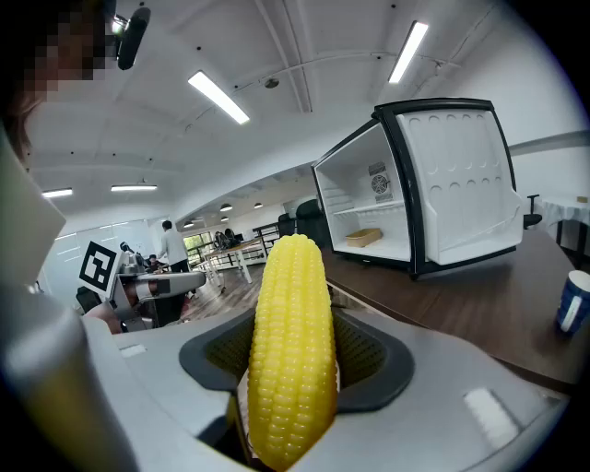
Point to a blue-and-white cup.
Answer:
[573,302]

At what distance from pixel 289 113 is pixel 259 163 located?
1.46 m

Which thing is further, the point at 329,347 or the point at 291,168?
the point at 291,168

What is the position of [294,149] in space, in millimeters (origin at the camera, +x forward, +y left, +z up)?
(3072, 35, 2128)

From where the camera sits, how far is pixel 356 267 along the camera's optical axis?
53.2cm

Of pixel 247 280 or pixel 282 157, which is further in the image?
pixel 282 157

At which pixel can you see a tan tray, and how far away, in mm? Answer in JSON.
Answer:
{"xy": [363, 238], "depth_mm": 572}

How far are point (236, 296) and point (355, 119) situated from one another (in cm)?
464.4

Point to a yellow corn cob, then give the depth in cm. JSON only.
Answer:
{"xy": [290, 350], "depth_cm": 7.1}

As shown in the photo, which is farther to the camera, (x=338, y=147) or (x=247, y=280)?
(x=247, y=280)

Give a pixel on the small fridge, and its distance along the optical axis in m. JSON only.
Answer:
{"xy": [419, 194], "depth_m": 0.258}

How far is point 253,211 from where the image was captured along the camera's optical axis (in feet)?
15.72

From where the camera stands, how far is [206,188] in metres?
3.46

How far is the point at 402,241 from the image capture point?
1.625 ft

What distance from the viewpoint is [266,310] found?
0.09m

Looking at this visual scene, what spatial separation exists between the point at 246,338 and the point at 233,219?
551.1 cm

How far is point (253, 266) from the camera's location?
3712mm

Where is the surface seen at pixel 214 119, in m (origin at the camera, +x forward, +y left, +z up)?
(2.030, 1.617, 2.333)

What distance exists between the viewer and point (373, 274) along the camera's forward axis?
44.3 centimetres

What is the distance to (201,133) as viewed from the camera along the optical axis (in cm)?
227.3

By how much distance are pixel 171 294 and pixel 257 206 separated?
15.953 feet
